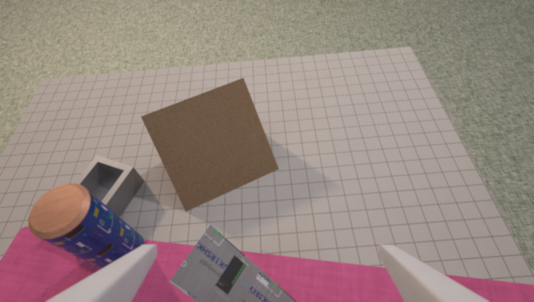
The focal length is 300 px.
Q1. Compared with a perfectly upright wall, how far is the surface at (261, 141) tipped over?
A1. 45 deg

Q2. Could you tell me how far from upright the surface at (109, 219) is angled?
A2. 0 deg

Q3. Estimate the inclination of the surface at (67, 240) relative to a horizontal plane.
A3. 90 deg

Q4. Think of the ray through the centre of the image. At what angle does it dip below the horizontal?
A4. 55 deg

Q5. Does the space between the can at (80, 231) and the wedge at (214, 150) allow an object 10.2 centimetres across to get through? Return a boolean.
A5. False

